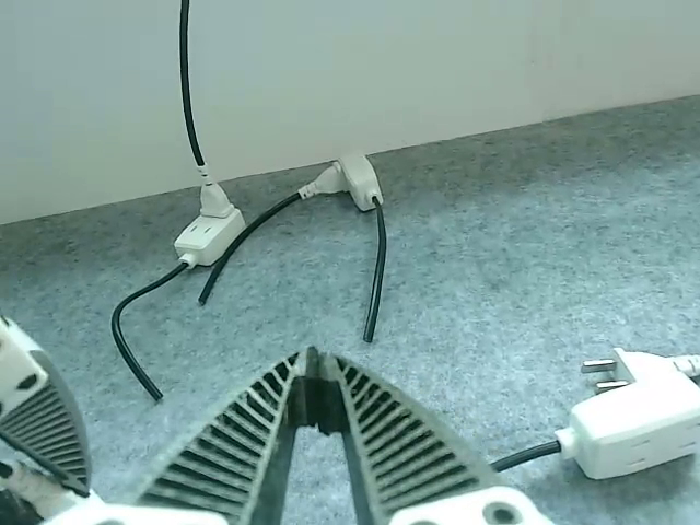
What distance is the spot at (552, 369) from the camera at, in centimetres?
It's 23.9 centimetres away.
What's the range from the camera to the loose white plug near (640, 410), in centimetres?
18.6 centimetres.
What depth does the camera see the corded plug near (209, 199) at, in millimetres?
It's roughly 351 millimetres from the lens.
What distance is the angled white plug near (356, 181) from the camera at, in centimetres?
It's roughly 35.8 centimetres from the lens.
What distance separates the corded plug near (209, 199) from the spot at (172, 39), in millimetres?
Looks like 130 millimetres.
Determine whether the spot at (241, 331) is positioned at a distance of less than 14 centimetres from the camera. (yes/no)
no
